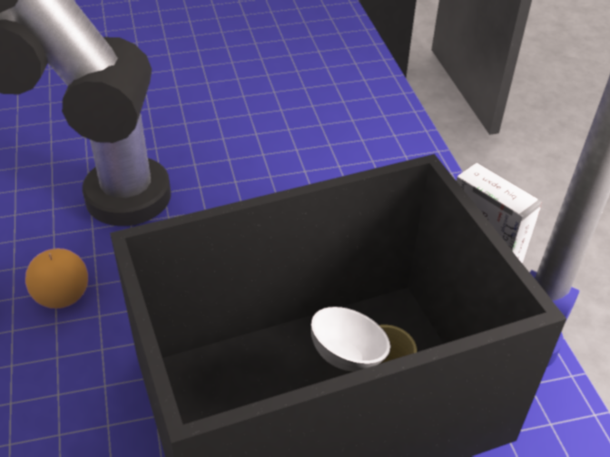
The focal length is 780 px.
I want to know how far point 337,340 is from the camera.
Roughly 87.3 centimeters.

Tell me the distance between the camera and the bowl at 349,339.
Roughly 87.8 centimeters.

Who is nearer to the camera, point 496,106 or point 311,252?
Point 311,252.

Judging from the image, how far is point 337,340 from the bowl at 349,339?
Roughly 1.4 centimeters.

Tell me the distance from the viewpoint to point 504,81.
Roughly 248.5 centimeters.

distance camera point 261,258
Roughly 89.8 centimeters.

